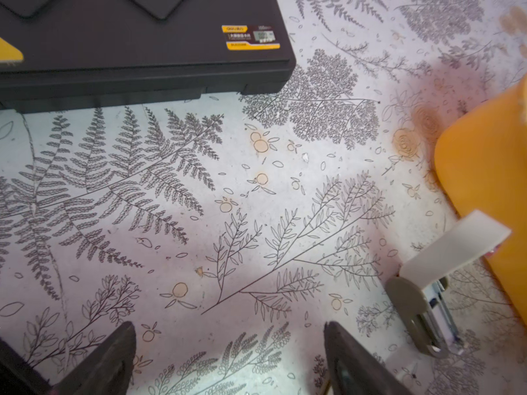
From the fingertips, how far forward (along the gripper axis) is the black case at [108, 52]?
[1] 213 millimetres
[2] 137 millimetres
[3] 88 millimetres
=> 3
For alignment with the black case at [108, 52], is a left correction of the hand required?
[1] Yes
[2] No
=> 1
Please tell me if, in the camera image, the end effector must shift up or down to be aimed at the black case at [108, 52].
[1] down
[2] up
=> 2
